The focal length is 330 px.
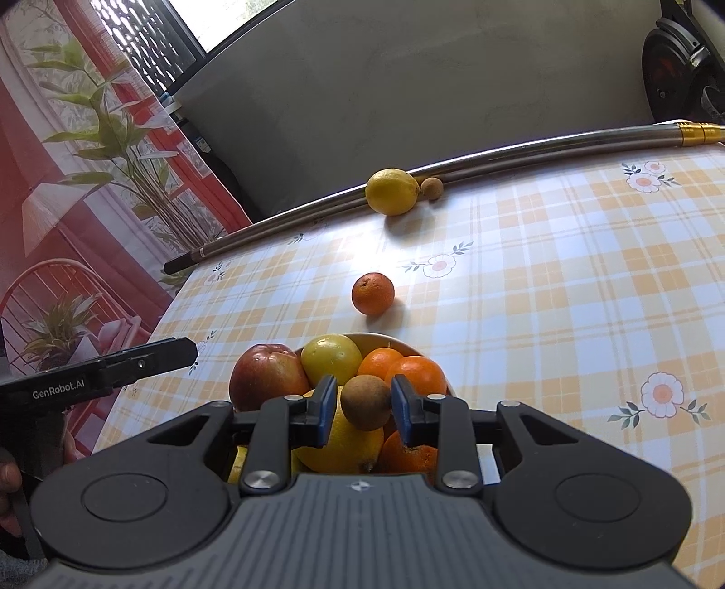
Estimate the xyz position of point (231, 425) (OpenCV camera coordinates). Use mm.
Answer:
(-36, 35, 86)

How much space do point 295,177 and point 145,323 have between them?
1.088 meters

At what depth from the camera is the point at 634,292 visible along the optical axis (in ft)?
0.607

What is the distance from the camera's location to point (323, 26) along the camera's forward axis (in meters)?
1.017

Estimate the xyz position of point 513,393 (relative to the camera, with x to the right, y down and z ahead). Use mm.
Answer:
(97, 60, 193)

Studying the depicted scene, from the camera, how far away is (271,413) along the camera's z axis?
87mm

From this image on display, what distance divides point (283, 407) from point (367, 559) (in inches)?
2.29

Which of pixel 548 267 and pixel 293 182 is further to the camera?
pixel 293 182

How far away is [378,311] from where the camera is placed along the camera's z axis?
290 millimetres

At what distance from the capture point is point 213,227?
0.997 meters

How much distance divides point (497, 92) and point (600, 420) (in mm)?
1329

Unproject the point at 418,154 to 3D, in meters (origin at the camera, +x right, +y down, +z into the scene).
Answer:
(0.255, -0.636, 1.382)

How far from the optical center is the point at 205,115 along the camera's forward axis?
1.430 meters

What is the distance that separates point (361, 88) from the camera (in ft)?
3.947

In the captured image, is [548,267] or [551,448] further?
[548,267]

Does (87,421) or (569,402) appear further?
(87,421)

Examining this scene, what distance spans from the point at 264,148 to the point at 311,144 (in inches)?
10.24

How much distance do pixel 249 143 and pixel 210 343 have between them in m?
1.441

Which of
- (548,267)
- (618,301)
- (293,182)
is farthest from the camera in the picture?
(293,182)

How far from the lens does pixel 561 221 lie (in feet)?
0.869

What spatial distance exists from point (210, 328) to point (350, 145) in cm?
124.5

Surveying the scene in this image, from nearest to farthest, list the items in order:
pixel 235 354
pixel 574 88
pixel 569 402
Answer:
pixel 569 402
pixel 235 354
pixel 574 88

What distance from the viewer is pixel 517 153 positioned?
0.339 metres
